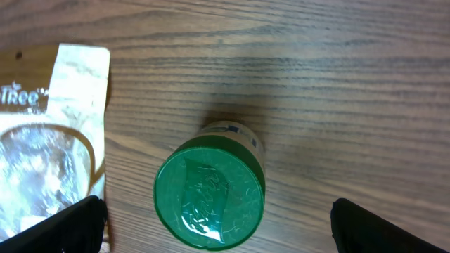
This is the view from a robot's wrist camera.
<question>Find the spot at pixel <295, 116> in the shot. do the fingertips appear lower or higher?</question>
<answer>Lower</answer>
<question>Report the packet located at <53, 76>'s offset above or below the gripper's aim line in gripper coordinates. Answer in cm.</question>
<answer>2.8 cm up</answer>
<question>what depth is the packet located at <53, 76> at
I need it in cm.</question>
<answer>About 19.7 cm</answer>
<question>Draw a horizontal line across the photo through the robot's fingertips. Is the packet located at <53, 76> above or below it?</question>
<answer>Above</answer>
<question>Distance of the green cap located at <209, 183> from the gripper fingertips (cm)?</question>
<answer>About 3.0 cm</answer>
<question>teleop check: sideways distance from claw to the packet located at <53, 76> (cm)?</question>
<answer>14.9 cm to the left</answer>
